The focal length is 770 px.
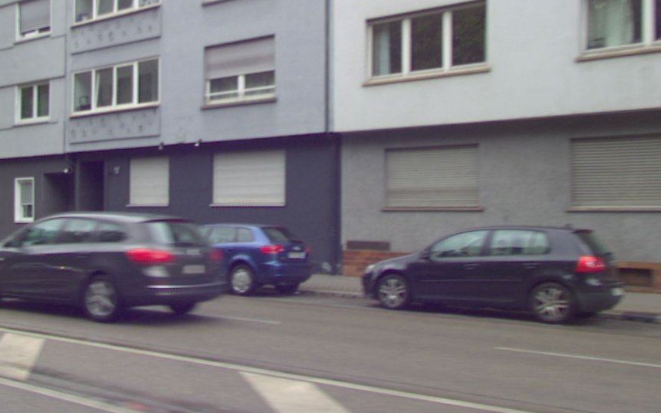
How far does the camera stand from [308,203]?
783 inches

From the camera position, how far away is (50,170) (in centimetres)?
2527

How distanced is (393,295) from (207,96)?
10265 millimetres

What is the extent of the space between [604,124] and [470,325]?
7415 millimetres

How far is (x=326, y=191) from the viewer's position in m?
19.8

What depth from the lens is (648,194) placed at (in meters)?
16.1

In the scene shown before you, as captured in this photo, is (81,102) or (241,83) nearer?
(241,83)

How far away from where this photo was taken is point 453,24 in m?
21.1

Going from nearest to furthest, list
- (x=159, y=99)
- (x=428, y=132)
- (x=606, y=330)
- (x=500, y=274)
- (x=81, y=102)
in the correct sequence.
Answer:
1. (x=606, y=330)
2. (x=500, y=274)
3. (x=428, y=132)
4. (x=159, y=99)
5. (x=81, y=102)

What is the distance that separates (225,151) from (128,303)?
12234 millimetres

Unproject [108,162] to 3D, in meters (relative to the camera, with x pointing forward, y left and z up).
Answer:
(23.88, 7.10, 1.36)

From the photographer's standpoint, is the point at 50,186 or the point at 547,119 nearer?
the point at 547,119

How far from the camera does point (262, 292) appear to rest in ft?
31.5

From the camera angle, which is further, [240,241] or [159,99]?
[159,99]

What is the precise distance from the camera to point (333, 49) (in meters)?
19.2

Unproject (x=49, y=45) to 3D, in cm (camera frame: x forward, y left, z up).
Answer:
(2506, 955, 534)

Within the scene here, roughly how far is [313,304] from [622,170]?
715 cm

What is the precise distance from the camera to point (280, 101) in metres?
20.0

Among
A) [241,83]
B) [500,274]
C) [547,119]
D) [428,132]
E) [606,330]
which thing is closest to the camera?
[606,330]

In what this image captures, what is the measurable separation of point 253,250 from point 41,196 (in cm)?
1833

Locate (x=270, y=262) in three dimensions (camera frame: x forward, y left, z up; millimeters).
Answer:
(9887, 777, -706)

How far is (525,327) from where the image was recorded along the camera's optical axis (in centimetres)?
1054

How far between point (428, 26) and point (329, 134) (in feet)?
14.4
